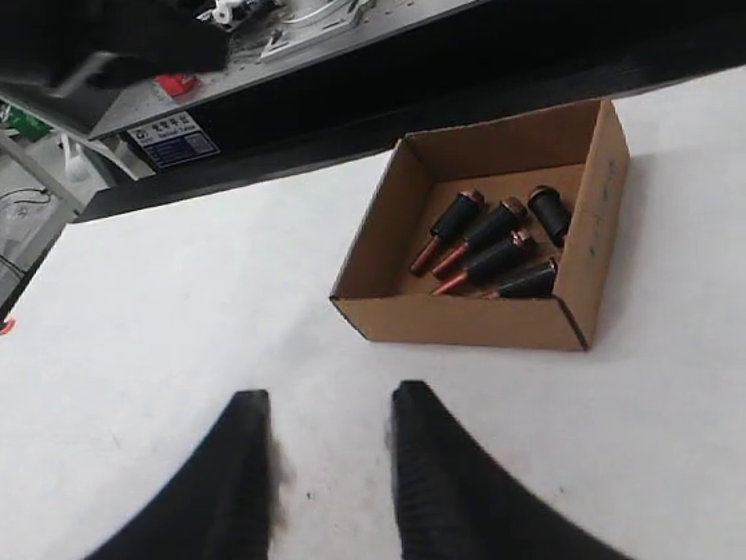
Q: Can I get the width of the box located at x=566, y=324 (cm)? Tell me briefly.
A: The box located at x=566, y=324 is approximately 15.9 cm in width.
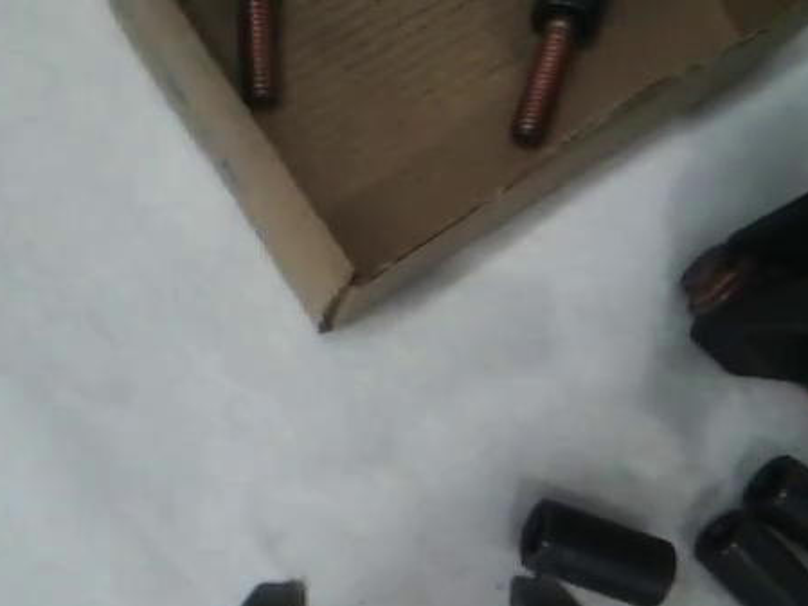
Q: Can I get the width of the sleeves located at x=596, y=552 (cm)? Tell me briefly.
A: The sleeves located at x=596, y=552 is approximately 1.7 cm in width.
